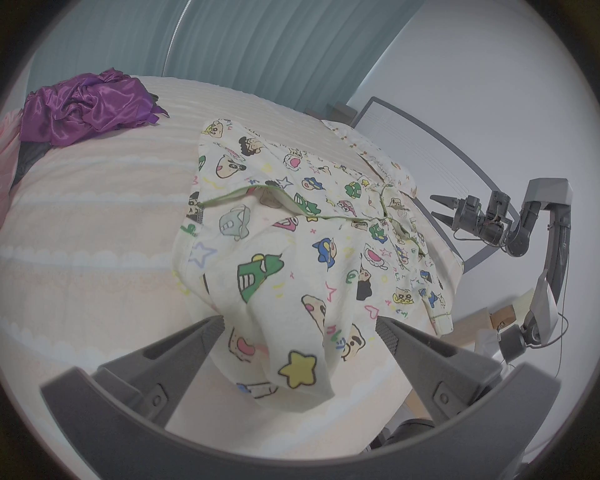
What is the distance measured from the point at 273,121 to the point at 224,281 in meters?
0.623

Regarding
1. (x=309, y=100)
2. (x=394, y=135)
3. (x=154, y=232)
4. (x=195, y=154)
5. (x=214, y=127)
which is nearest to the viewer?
(x=154, y=232)

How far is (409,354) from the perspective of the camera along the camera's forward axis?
54 millimetres

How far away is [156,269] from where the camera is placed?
103 mm

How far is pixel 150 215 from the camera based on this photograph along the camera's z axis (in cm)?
12.4

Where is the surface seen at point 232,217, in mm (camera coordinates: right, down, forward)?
(-71, -24, 163)

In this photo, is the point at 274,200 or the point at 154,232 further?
the point at 274,200

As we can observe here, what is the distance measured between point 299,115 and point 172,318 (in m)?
1.219

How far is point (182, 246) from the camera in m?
0.120

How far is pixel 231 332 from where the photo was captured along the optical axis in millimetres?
101

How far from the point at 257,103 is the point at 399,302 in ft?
3.196

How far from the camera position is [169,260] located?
0.110 meters

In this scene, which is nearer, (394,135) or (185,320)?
(185,320)

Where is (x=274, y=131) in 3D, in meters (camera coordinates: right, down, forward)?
(-0.075, -0.329, 0.432)

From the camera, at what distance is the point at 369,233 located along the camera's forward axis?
29.8cm

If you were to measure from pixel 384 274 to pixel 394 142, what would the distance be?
1.240 meters

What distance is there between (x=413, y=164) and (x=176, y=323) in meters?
1.328

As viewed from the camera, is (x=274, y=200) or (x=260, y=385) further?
(x=274, y=200)

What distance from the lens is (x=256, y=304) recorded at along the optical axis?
0.111 m

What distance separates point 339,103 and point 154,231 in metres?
1.946

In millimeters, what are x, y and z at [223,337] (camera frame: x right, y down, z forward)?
(-53, 68, 96)

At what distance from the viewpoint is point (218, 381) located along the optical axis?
0.256 ft

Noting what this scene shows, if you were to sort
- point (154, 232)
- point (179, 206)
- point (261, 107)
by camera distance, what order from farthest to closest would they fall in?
1. point (261, 107)
2. point (179, 206)
3. point (154, 232)
